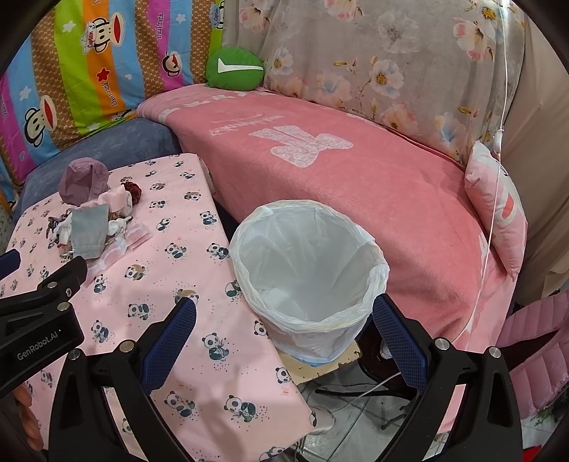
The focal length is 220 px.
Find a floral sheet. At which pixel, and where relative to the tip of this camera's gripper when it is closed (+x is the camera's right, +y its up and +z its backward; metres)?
(391, 71), offset (0.429, 0.722, -0.496)

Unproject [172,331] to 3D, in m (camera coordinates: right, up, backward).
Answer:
(-0.050, -0.041, -0.082)

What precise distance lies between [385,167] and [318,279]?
34.8cm

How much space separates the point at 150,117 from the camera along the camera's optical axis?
75.5 cm

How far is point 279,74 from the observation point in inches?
37.79

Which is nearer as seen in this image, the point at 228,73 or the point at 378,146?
the point at 378,146

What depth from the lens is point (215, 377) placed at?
207 mm

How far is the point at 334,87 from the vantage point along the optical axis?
0.847m

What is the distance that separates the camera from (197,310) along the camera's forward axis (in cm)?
26.1

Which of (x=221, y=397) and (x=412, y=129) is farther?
(x=412, y=129)

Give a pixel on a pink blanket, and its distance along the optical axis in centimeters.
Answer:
(355, 184), 44.8 centimeters

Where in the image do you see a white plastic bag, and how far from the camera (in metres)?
(309, 277), 0.522 metres

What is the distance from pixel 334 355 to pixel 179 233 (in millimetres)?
324

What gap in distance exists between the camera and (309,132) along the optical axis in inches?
24.46

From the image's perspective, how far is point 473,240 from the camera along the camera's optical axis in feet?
1.294

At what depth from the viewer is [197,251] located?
32.3cm

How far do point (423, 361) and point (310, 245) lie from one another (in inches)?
16.35

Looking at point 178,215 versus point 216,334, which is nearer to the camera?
point 216,334

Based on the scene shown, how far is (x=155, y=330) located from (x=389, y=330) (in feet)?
0.343

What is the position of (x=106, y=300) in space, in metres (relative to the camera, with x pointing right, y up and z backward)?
(-0.263, -0.089, -0.235)
